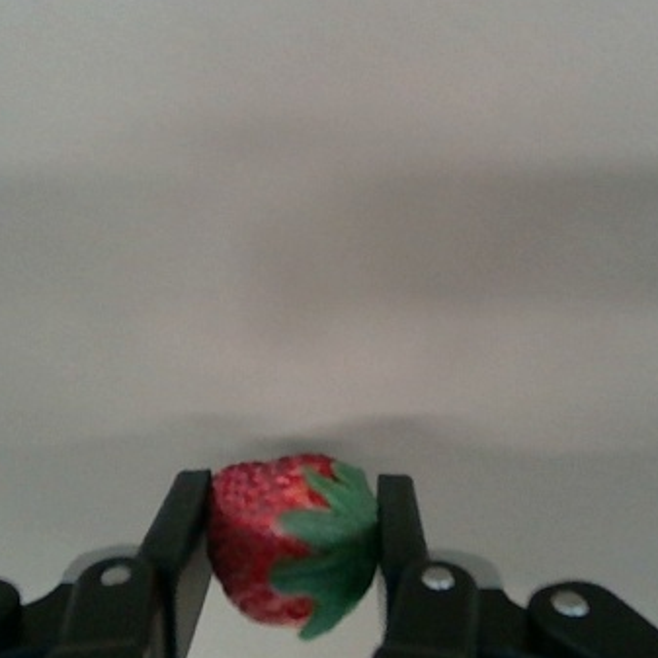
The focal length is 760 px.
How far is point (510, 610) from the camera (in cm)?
11.7
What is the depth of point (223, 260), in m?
0.169
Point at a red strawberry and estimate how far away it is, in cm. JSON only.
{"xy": [293, 522], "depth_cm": 12.9}
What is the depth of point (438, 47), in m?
0.154
